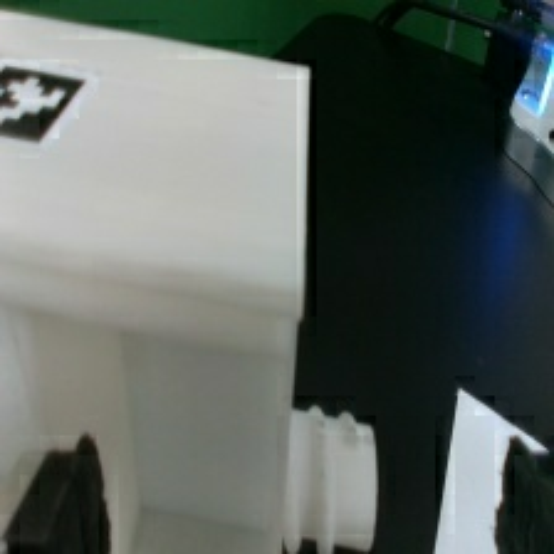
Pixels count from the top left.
In this picture, how far from the camera is the surface at (434,515)? Tell me briefly. It's about 0.188 m away.
In this picture, how far from the camera is the surface at (352,77)? Tell me briefly. It's about 0.463 m away.
In this picture, how far from the camera is the surface at (525,45)? Tell me briefly. It's about 0.382 m away.
In this picture, how far from the camera is the surface at (13,70)? Tell me briefly. It's about 0.097 m away.
In this picture, how far from the camera is the surface at (157,181)? Tell me briefly. It's about 0.077 m away.
In this picture, how far from the camera is the surface at (414,157)? Tell me briefly. It's about 0.374 m away.
What is the direct line distance between the surface at (525,45) and the surface at (434,515)? Tell me briefly. Around 0.318 m, point to point.
